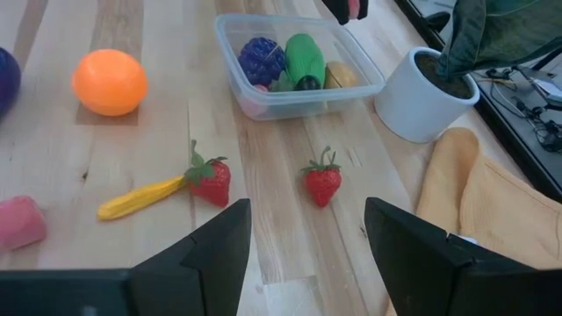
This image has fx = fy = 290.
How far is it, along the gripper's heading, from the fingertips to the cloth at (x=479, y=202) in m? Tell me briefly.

0.177 meters or so.

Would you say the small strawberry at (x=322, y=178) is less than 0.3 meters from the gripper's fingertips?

yes

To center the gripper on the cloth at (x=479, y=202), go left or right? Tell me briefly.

Right.

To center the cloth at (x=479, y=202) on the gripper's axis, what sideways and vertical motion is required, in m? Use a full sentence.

It's 0.203 meters right and 0.097 meters down in the gripper's frame.

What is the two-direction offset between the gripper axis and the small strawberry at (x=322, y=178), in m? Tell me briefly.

Go 0.024 meters right and 0.048 meters down.

